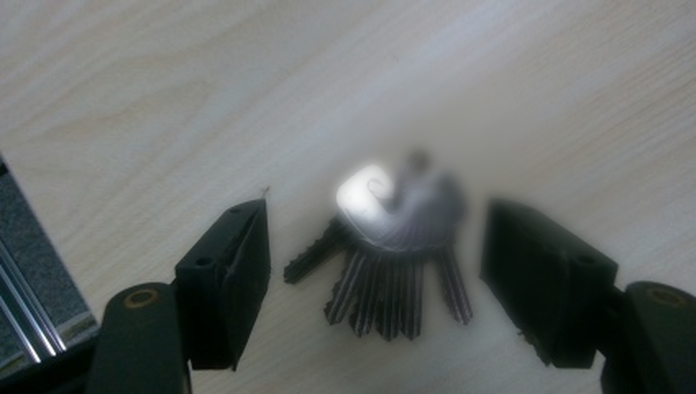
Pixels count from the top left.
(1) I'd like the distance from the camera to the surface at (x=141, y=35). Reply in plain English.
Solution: The surface at (x=141, y=35) lies at roughly 13.2 centimeters from the camera.
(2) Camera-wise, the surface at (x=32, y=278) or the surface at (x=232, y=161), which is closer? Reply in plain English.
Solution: Of the two, the surface at (x=32, y=278) and the surface at (x=232, y=161), the one nearest the camera is the surface at (x=232, y=161).
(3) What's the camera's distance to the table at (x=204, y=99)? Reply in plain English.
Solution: The table at (x=204, y=99) has a depth from the camera of 13.0 centimeters.
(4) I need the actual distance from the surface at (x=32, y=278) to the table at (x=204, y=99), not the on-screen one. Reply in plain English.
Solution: Between the surface at (x=32, y=278) and the table at (x=204, y=99), the distance is 98.1 centimeters.
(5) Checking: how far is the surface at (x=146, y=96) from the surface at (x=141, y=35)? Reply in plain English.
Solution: A straight line from the surface at (x=146, y=96) to the surface at (x=141, y=35) would be 2.3 centimeters long.
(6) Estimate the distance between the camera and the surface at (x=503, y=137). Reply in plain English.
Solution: The surface at (x=503, y=137) lies at roughly 12.3 centimeters from the camera.
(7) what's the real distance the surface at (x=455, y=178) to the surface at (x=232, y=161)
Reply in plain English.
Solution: A string stretched from the surface at (x=455, y=178) to the surface at (x=232, y=161) would measure 8.0 centimeters.
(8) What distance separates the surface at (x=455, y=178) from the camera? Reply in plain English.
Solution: Along the camera's viewing axis, the surface at (x=455, y=178) is 12.4 centimeters out.
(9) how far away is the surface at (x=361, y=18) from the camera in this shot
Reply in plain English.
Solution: By my estimate, the surface at (x=361, y=18) is 12.7 centimeters from the camera.
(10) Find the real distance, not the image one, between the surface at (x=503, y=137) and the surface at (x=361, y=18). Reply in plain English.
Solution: The real-world distance between the surface at (x=503, y=137) and the surface at (x=361, y=18) is approximately 6.5 centimeters.
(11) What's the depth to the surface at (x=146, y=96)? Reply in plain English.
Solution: The camera sees the surface at (x=146, y=96) at a depth of 13.1 centimeters.
